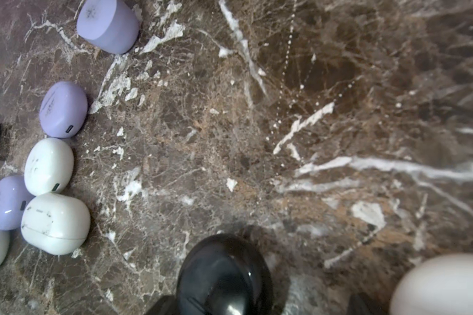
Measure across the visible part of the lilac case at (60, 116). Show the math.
Physical size ~ 4.8 cm
Opposite edges: (54, 137), (72, 82)
Size in pixels = sqrt((72 - 54)**2 + (137 - 82)**2) = 58 px
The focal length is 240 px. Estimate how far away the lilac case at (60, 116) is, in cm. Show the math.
Distance from the camera = focal length * physical size / size in pixels = 240 * 4.8 / 58 = 19.9 cm
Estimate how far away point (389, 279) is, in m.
0.10
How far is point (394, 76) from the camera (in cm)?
10.9
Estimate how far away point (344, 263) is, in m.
0.10
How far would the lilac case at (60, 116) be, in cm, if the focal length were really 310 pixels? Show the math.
Distance from the camera = focal length * physical size / size in pixels = 310 * 4.8 / 58 = 25.7 cm
